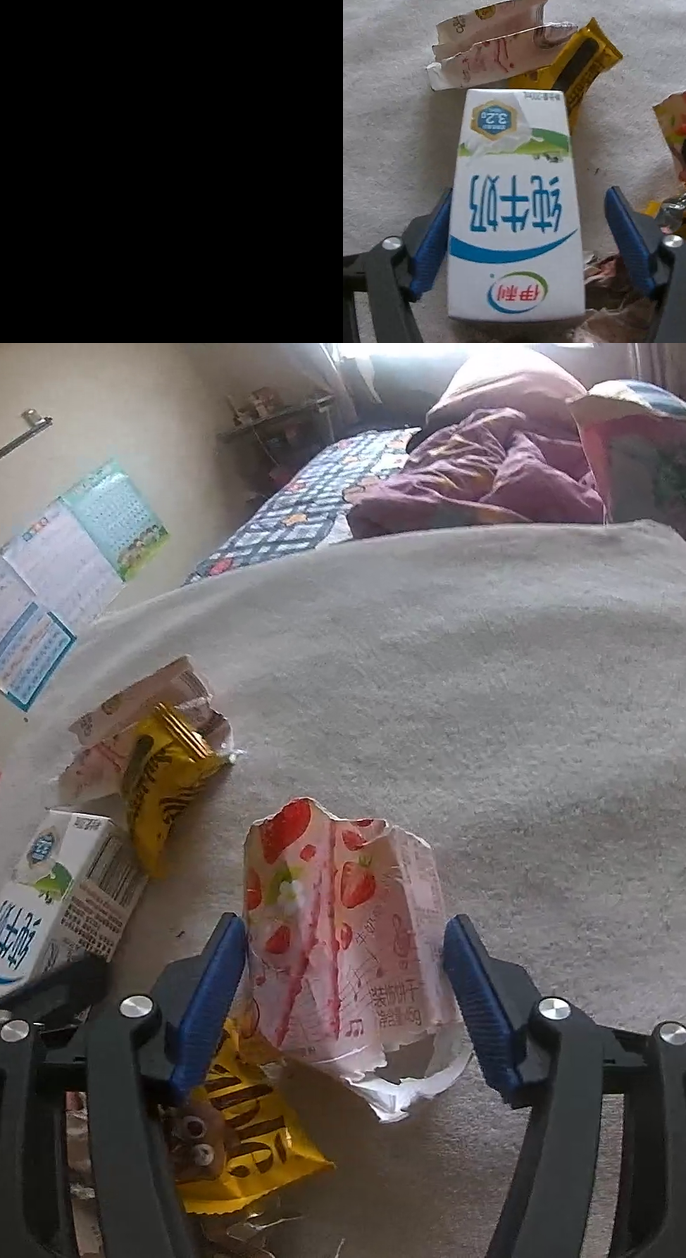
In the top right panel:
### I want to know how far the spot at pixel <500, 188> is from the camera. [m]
0.104

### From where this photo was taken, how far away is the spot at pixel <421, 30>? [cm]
18.5

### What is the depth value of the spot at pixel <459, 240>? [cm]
9.5

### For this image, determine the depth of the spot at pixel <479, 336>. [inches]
5.0

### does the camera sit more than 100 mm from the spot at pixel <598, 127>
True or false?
true

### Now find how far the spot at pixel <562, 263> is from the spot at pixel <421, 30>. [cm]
20.3

